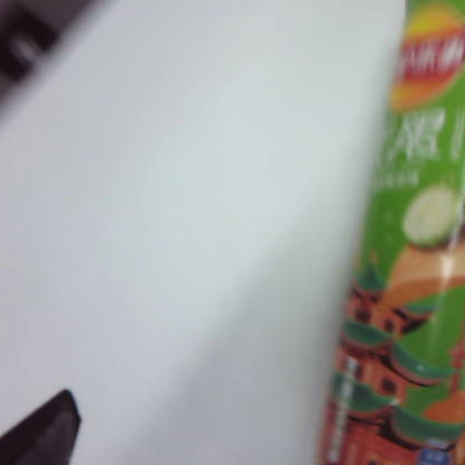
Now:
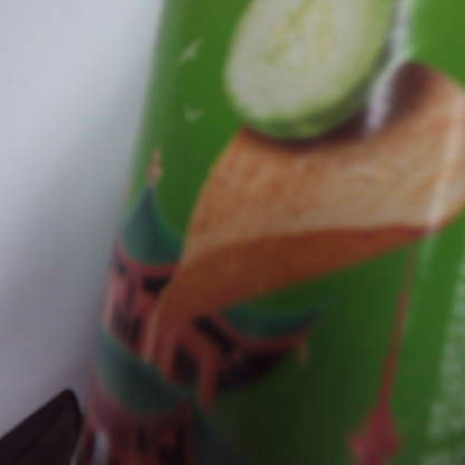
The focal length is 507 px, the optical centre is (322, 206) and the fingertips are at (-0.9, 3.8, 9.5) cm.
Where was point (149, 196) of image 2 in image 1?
[372, 267]
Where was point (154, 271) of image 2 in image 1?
[373, 294]
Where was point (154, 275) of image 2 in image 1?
[373, 295]
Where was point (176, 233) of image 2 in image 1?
[383, 280]
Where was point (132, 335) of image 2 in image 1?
[365, 318]
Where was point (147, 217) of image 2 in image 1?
[370, 275]
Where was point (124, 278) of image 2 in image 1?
[359, 298]
